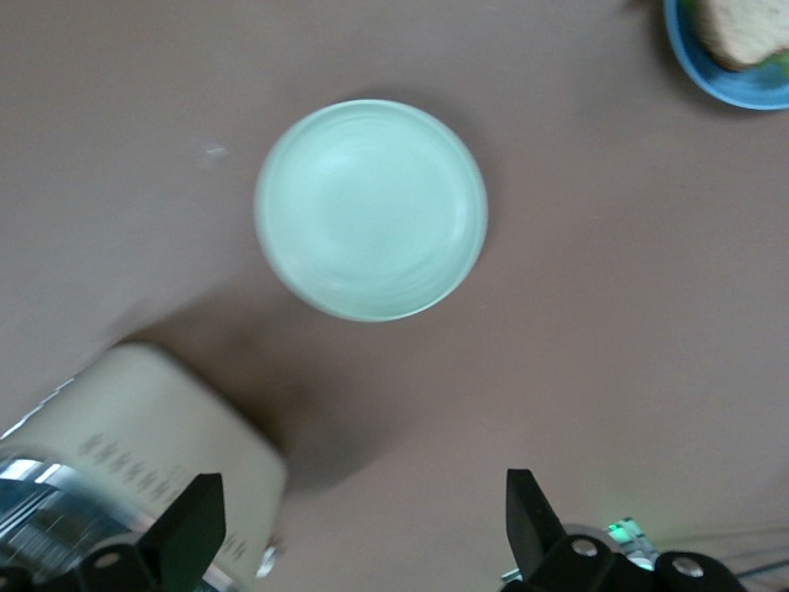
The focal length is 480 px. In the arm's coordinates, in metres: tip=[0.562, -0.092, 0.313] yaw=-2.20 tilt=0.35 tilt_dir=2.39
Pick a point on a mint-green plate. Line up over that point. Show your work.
Mint-green plate: at (371, 204)
Where the gripper would land: (399, 228)
Gap right in the picture ≈ -0.025 m
Gap up in the picture ≈ 0.023 m
Picture right, in the arm's axes = (cos(yaw), sin(yaw)) = (cos(-2.20), sin(-2.20)) = (-0.589, -0.808)
Picture up, in the arm's axes = (-sin(yaw), cos(yaw)) = (0.808, -0.589)
Move = gap right * picture right + gap up * picture up = -0.025 * (-0.589, -0.808) + 0.023 * (0.808, -0.589) = (0.033, 0.007) m
Target = tip + move = (0.562, -0.092) + (0.033, 0.007) = (0.595, -0.085) m
Length of the move = sqrt(0.033^2 + 0.007^2) = 0.034 m
Lined up before the move (within 0.02 m)? 0.034 >= 0.02, so no
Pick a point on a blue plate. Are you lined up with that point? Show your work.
Blue plate: at (760, 86)
Where the gripper would land: (399, 228)
Gap right in the picture ≈ 0.296 m
Gap up in the picture ≈ 0.115 m
Picture right, in the arm's axes = (cos(yaw), sin(yaw)) = (cos(-2.20), sin(-2.20)) = (-0.589, -0.808)
Picture up, in the arm's axes = (-sin(yaw), cos(yaw)) = (0.808, -0.589)
Move = gap right * picture right + gap up * picture up = 0.296 * (-0.589, -0.808) + 0.115 * (0.808, -0.589) = (-0.081, -0.307) m
Target = tip + move = (0.562, -0.092) + (-0.081, -0.307) = (0.481, -0.399) m
Length of the move = sqrt((-0.081)^2 + (-0.307)^2) = 0.318 m
Lined up (within 0.02 m)? 0.318 >= 0.02, so no
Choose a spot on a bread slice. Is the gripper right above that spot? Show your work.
Bread slice: at (741, 31)
Where the gripper would land: (399, 228)
Gap right in the picture ≈ 0.262 m
Gap up in the picture ≈ 0.153 m
Picture right, in the arm's axes = (cos(yaw), sin(yaw)) = (cos(-2.20), sin(-2.20)) = (-0.589, -0.808)
Picture up, in the arm's axes = (-sin(yaw), cos(yaw)) = (0.808, -0.589)
Move = gap right * picture right + gap up * picture up = 0.262 * (-0.589, -0.808) + 0.153 * (0.808, -0.589) = (-0.031, -0.302) m
Target = tip + move = (0.562, -0.092) + (-0.031, -0.302) = (0.531, -0.394) m
Length of the move = sqrt((-0.031)^2 + (-0.302)^2) = 0.304 m
Lined up (within 0.02 m)? 0.304 >= 0.02, so no
